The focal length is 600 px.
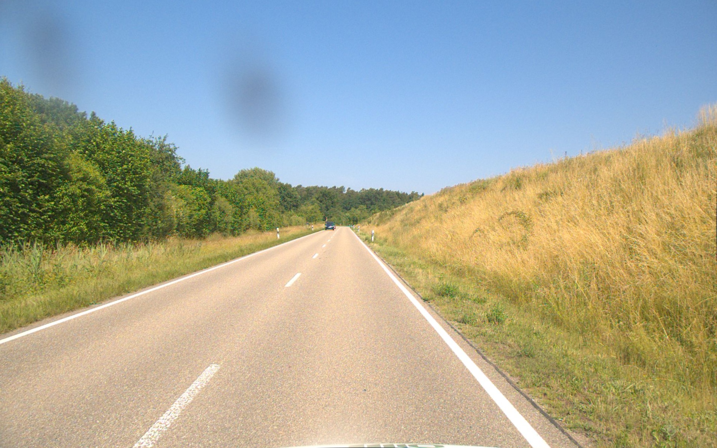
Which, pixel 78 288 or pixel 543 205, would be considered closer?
pixel 78 288

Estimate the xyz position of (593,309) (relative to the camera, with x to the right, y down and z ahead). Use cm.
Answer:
(352, 130, 927)

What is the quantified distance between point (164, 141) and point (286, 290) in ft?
205

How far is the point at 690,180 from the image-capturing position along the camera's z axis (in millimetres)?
11906

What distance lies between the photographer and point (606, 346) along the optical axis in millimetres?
8204

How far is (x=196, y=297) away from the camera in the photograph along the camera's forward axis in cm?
1202

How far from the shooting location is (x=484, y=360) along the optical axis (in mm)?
6874

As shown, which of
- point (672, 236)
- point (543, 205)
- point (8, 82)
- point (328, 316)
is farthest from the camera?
point (8, 82)

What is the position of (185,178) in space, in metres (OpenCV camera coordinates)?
(-15.81, -3.53, 53.39)

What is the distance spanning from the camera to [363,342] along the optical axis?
782cm

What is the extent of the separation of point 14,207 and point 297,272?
12180 millimetres

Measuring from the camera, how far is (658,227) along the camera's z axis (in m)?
11.5

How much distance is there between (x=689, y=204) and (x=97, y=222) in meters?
27.0

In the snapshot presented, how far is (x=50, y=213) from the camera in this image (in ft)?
82.1

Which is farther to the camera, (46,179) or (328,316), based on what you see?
(46,179)

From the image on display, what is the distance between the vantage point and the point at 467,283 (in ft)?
48.6

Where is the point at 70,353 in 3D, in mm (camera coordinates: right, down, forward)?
(-3341, 1441, 6843)

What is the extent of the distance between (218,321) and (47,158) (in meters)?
19.1

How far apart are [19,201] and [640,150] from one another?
21944mm

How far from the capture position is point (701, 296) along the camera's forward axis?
8.43 metres

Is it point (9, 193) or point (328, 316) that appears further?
point (9, 193)

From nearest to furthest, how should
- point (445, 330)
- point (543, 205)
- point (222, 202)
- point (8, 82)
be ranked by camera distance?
point (445, 330) < point (543, 205) < point (8, 82) < point (222, 202)

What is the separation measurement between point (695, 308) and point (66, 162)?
2478cm
